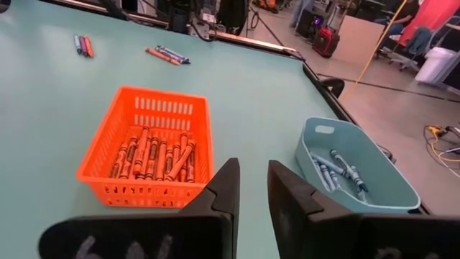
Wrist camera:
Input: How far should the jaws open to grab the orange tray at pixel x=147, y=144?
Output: The span of the orange tray at pixel x=147, y=144 from edge to edge is 4.4 in.
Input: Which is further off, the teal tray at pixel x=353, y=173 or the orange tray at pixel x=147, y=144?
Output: Depth comparison of the teal tray at pixel x=353, y=173 and the orange tray at pixel x=147, y=144: the farther is the teal tray.
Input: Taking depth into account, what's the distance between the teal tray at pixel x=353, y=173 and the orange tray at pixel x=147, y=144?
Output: Taking depth into account, the teal tray at pixel x=353, y=173 and the orange tray at pixel x=147, y=144 are 11.3 in apart.
